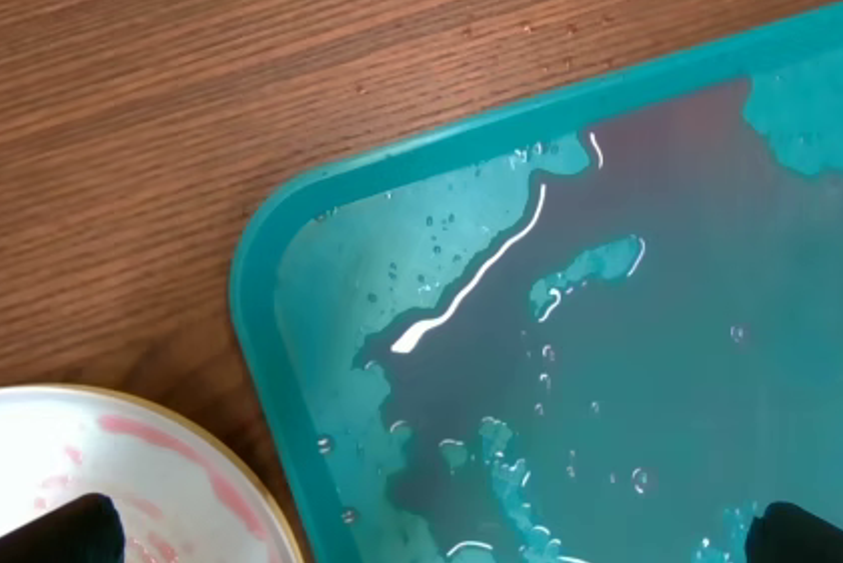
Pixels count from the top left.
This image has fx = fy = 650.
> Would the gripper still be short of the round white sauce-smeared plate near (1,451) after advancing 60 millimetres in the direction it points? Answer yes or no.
Yes.
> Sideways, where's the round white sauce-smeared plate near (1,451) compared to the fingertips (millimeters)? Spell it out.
Left one hundred fifty-six millimetres.
